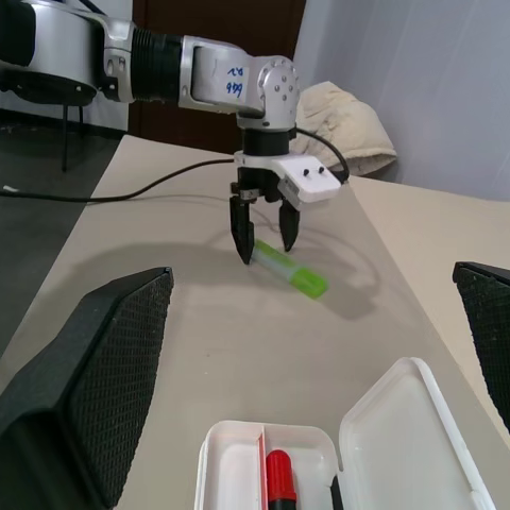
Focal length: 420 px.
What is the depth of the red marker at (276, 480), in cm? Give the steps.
Physical size ≈ 1.6 cm
Edge pixels: (266, 481), (292, 479)
Apparent size = √((292 − 266)² + (481 − 479)²) = 26 px
Depth = focal length × physical size ÷ apparent size = 420 × 1.6 ÷ 26 = 25.8 cm
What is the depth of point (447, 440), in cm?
20.6
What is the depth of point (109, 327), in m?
0.07
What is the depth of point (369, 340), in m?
0.41
